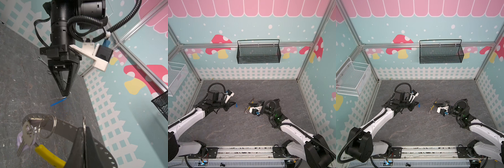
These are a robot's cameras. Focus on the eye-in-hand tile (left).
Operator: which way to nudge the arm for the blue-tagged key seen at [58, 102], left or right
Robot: Left
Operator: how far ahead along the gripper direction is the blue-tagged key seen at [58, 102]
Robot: 11.6 inches
